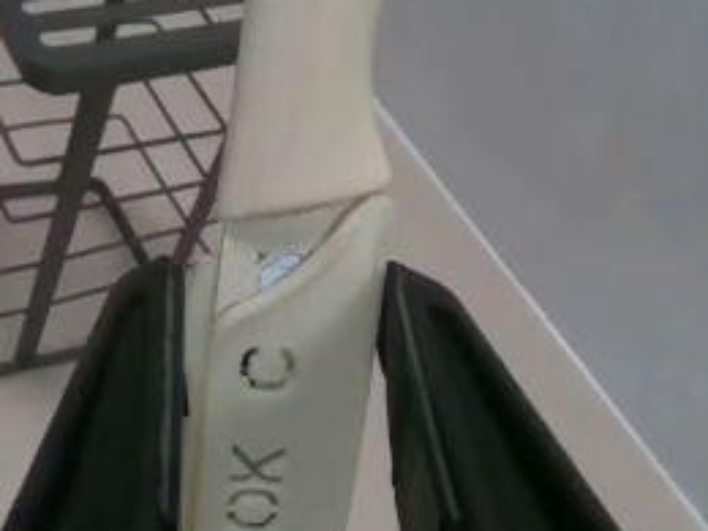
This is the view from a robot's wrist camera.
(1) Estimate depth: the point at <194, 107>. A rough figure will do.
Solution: About 65 cm.
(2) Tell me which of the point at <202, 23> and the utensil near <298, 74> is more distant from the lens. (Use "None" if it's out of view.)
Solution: the point at <202, 23>
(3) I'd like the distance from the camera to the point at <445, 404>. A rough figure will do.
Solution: It's roughly 9 cm from the lens.
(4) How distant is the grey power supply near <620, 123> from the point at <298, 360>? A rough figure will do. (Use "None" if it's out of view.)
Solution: None
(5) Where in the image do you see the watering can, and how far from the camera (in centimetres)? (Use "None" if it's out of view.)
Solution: None
